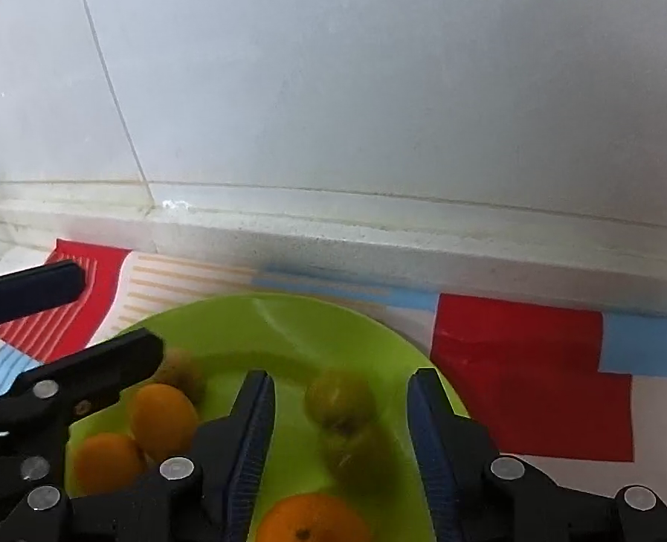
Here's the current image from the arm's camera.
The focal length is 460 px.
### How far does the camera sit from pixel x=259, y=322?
Looks like 23.0 centimetres.

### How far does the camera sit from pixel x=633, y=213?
Looks like 18.1 centimetres.

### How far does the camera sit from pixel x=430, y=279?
Looks like 22.7 centimetres.

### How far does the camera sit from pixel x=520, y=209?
Looks like 20.3 centimetres.

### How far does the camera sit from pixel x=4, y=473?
Looks like 7.5 centimetres.

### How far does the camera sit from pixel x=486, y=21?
Looks like 15.0 centimetres.

